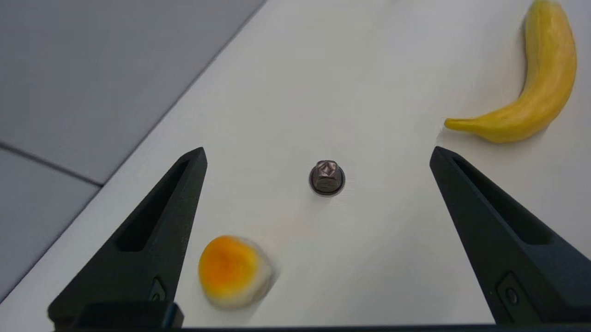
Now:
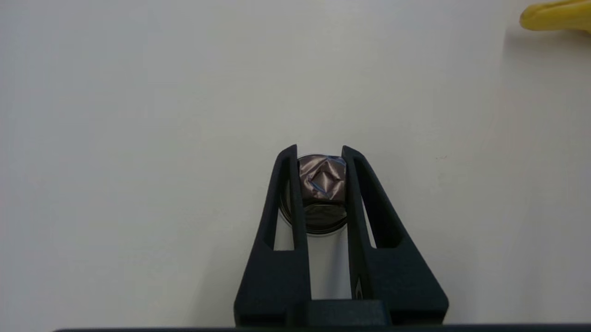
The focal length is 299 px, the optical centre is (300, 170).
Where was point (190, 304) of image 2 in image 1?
[262, 214]
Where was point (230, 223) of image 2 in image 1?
[286, 186]
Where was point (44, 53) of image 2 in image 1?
[226, 98]
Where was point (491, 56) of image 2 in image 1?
[433, 137]
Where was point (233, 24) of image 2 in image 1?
[309, 99]
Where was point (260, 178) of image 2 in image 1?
[304, 170]
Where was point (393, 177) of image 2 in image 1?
[364, 184]
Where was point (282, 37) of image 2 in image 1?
[331, 109]
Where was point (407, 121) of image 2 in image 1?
[379, 160]
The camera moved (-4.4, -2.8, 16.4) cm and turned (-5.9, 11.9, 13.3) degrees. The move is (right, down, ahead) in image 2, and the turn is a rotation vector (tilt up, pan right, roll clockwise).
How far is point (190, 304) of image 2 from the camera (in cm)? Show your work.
In image 1: (262, 214)
Lens distortion: small
Corrected for the turn = (262, 214) rotated by (5.9, -11.9, -13.3) degrees = (206, 200)
Disparity in y = 200 - 304 = -104 px
Pixels from centre = 200 - 170 = 30 px
Depth = (focal length · move down - pixels from centre · move ahead) / disparity = (299 · (-2.8) - 30 · 16.4) / (-104) = (-837.2 - 492) / (-104) = -1329.2 / (-104) = 12.8 cm
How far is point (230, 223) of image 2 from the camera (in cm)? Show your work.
In image 1: (286, 186)
Lens distortion: small
Corrected for the turn = (286, 186) rotated by (5.9, -11.9, -13.3) degrees = (223, 166)
Disparity in y = 166 - 223 = -57 px
Pixels from centre = 166 - 170 = -4 px
Depth = (focal length · move down - pixels from centre · move ahead) / disparity = (299 · (-2.8) - (-4) · 16.4) / (-57) = (-837.2 - (-65.6)) / (-57) = -771.6 / (-57) = 13.5 cm
